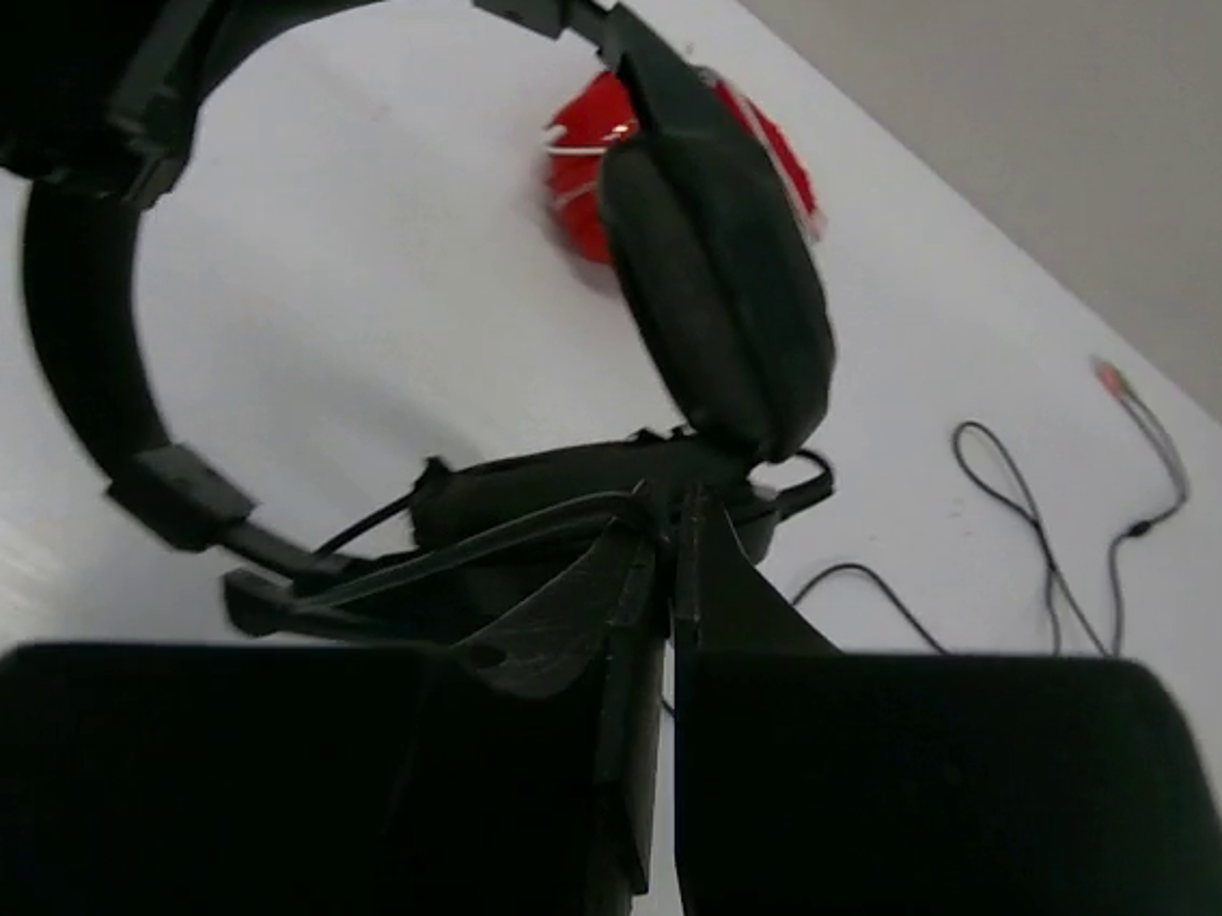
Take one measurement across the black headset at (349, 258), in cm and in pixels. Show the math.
True span: about 16.8 cm
Endpoints: (27, 297), (788, 206)
Span in the image = sqrt((788 - 27)^2 + (297 - 206)^2) = 766 px
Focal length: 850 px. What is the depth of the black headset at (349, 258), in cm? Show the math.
Distance from the camera = focal length * true span / span in the image = 850 * 16.8 / 766 = 18.6 cm
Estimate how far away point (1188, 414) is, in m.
0.78
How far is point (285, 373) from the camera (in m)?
0.39
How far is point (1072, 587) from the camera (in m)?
0.60
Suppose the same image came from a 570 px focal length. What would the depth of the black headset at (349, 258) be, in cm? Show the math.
Distance from the camera = focal length * true span / span in the image = 570 * 16.8 / 766 = 12.5 cm
